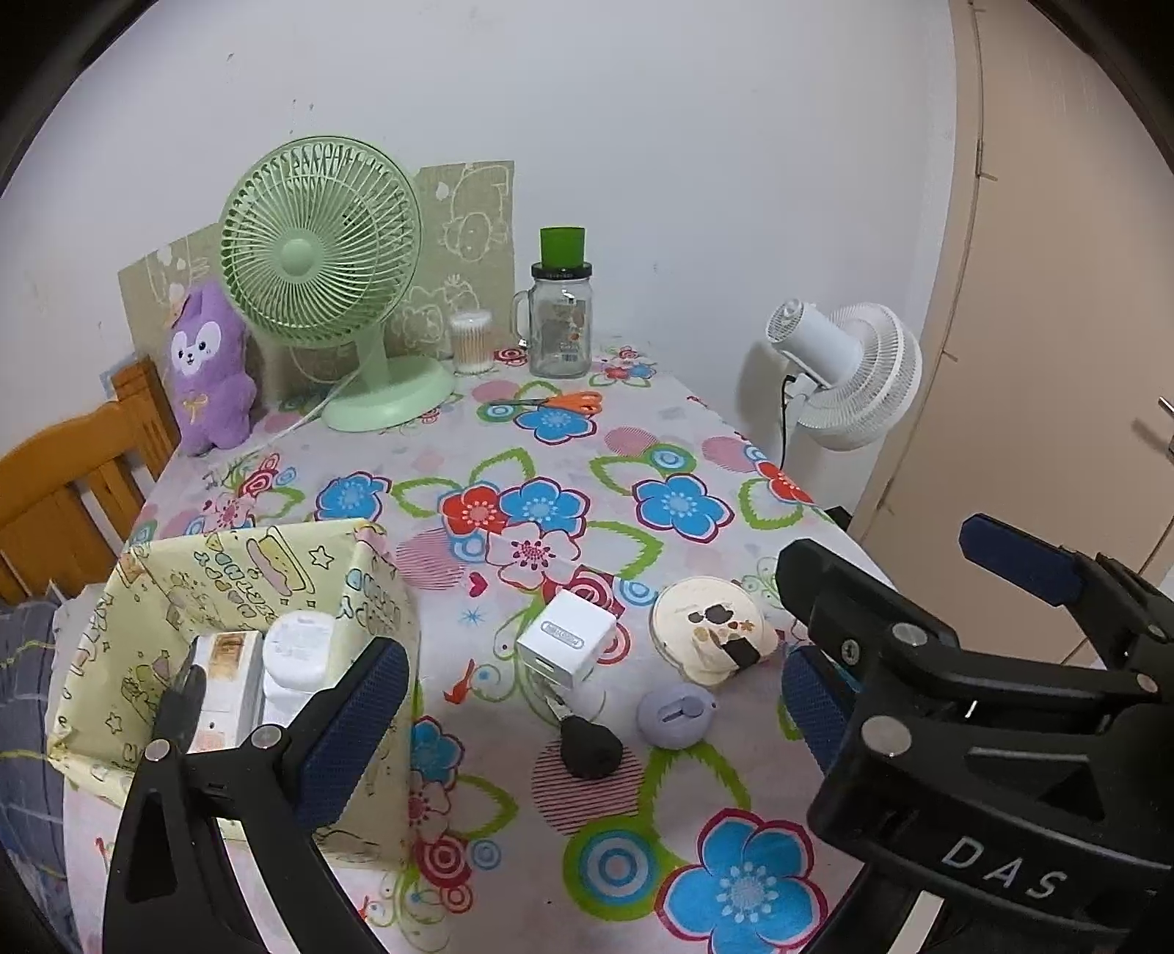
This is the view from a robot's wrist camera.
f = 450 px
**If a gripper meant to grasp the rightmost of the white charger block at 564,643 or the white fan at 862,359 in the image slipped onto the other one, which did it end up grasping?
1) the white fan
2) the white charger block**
2

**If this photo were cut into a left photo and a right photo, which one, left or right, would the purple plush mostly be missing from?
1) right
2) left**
1

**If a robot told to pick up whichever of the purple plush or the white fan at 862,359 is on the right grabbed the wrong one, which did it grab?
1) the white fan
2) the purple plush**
2

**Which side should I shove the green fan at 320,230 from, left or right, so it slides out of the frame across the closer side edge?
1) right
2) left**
1

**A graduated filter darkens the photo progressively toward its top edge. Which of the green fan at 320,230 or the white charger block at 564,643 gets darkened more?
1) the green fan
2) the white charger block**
1

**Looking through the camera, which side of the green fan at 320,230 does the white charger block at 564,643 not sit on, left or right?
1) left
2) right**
1

